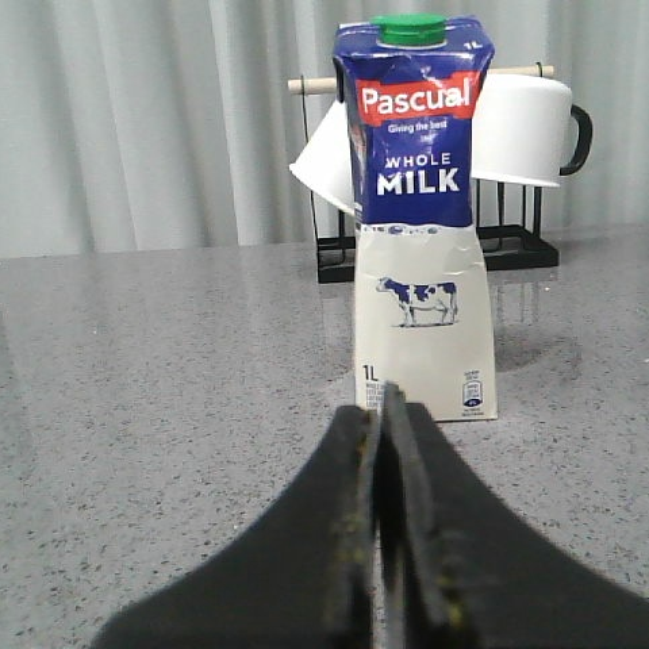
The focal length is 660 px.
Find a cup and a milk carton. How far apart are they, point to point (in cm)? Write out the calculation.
Cup: at (522, 114), depth: about 54.9 cm
Milk carton: at (411, 70), depth: about 29.3 cm
Gap in the image plane: about 11.6 cm
Depth gap = 54.9 - 29.3 = 25.6 cm
Distance = sqrt(gap in the image plane^2 + depth gap^2) = sqrt(11.6^2 + 25.6^2) = 28.1 cm
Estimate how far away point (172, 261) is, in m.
0.72
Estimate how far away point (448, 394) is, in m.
0.34
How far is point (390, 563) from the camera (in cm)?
9.5
